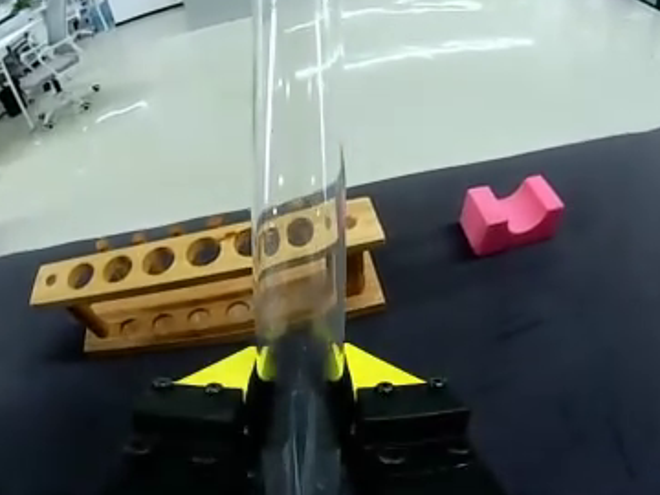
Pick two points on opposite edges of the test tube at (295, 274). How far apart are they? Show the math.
True size: about 2.3 cm
Edge pixels: (256, 275), (346, 274)
Apparent size = sqrt((346 - 256)^2 + (275 - 274)^2) = 90 px
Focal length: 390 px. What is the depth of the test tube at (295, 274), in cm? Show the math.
Depth = focal length * true size / apparent size = 390 * 2.3 / 90 = 10.0 cm
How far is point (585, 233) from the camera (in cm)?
29.1
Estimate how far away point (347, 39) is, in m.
2.73
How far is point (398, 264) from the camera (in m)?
0.30
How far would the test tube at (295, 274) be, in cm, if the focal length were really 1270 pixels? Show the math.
Depth = focal length * true size / apparent size = 1270 * 2.3 / 90 = 32.5 cm
